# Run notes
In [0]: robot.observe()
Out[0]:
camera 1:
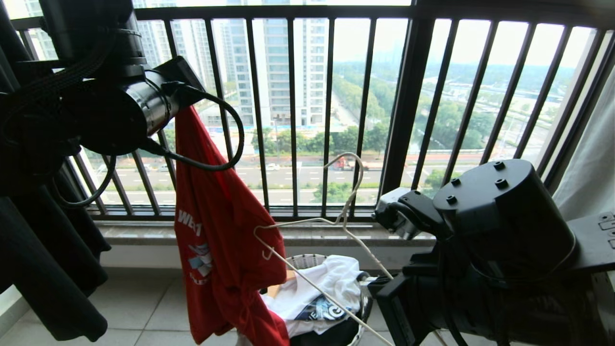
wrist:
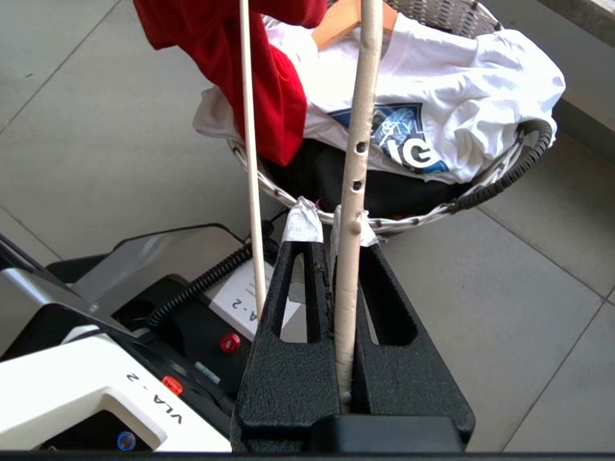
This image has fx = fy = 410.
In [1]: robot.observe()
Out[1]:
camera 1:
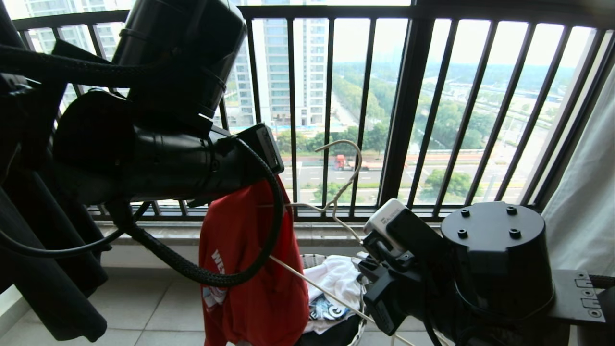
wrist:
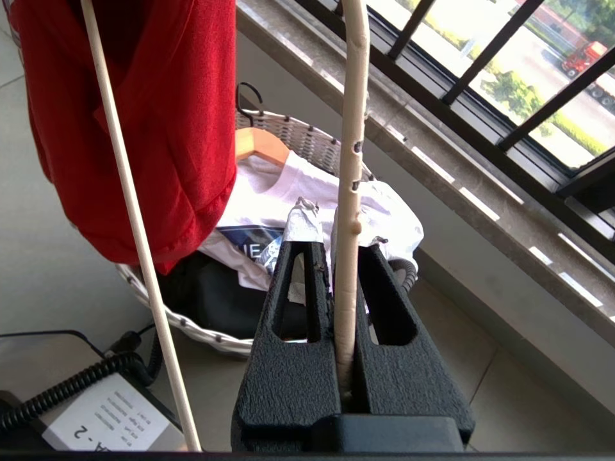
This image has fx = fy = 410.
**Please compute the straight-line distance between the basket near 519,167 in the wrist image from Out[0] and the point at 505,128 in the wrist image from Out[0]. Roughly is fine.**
The distance from the basket near 519,167 in the wrist image from Out[0] to the point at 505,128 in the wrist image from Out[0] is 3 inches.

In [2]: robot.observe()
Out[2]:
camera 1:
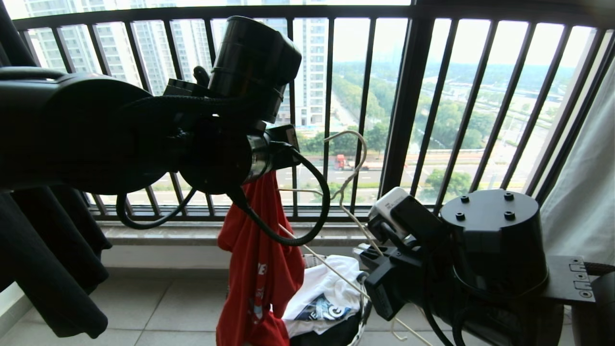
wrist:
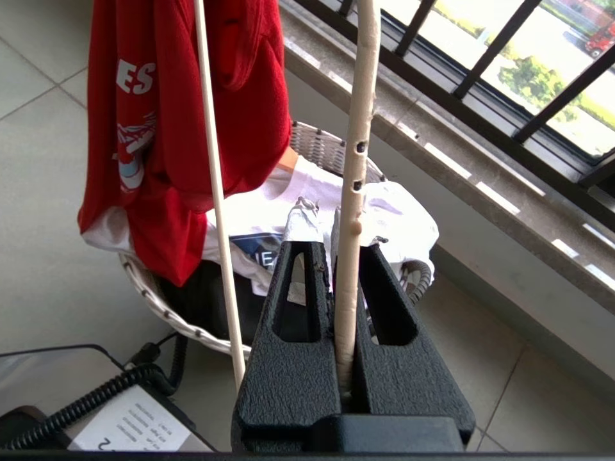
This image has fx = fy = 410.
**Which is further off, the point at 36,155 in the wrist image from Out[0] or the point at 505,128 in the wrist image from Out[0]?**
Looking at the point at 36,155 in the wrist image from Out[0] and the point at 505,128 in the wrist image from Out[0], the one further back is the point at 36,155 in the wrist image from Out[0].

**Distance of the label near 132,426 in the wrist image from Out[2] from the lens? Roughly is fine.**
The label near 132,426 in the wrist image from Out[2] has a depth from the camera of 19 inches.

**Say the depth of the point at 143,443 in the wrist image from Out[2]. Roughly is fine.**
The distance between the lens and the point at 143,443 in the wrist image from Out[2] is 19 inches.

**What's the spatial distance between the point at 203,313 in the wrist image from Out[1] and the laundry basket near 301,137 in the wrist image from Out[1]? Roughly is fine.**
A string stretched from the point at 203,313 in the wrist image from Out[1] to the laundry basket near 301,137 in the wrist image from Out[1] would measure 12 inches.

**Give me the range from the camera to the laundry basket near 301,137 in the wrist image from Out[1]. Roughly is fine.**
The laundry basket near 301,137 in the wrist image from Out[1] sits 25 inches from the camera.

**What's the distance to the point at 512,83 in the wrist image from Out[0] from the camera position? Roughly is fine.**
The point at 512,83 in the wrist image from Out[0] sits 19 inches from the camera.

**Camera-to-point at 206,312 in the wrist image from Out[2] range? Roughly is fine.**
The z-distance from the camera to the point at 206,312 in the wrist image from Out[2] is 20 inches.

